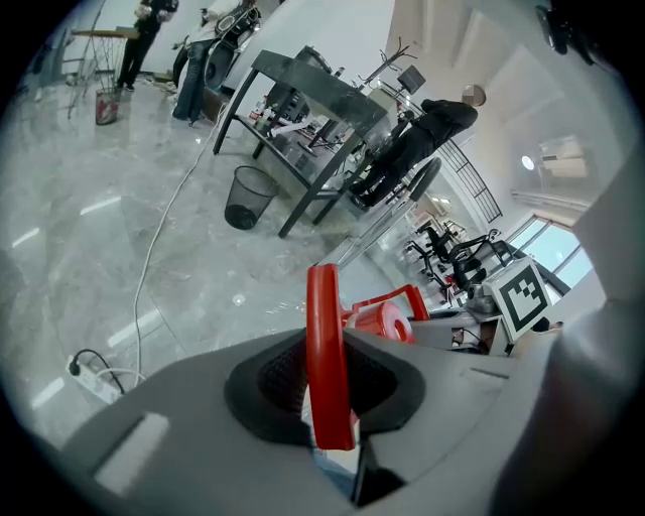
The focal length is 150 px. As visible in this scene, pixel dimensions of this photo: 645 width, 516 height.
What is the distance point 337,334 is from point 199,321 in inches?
23.08

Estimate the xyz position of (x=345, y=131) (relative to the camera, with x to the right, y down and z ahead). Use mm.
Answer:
(503, -2620, 2670)

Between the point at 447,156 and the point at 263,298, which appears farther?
the point at 447,156

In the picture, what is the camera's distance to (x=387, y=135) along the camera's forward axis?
646 millimetres

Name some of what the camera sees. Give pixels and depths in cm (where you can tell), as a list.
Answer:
- handle (324,362): 7.5 cm
- cap (388,324)

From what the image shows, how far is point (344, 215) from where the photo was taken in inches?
46.21

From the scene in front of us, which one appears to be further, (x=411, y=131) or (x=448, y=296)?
(x=448, y=296)

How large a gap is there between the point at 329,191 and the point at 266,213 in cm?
44.2

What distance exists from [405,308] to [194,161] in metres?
1.94

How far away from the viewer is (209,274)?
53.8cm

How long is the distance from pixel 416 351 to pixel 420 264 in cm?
246.9

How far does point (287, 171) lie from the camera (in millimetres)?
1252

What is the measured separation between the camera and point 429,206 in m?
5.46

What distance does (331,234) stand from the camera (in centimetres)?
129.3

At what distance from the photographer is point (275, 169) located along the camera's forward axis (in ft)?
4.26

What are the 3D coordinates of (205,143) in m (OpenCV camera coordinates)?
(-0.998, -0.961, 0.934)

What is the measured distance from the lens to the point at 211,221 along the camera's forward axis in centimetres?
66.7

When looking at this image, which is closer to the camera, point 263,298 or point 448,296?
point 263,298
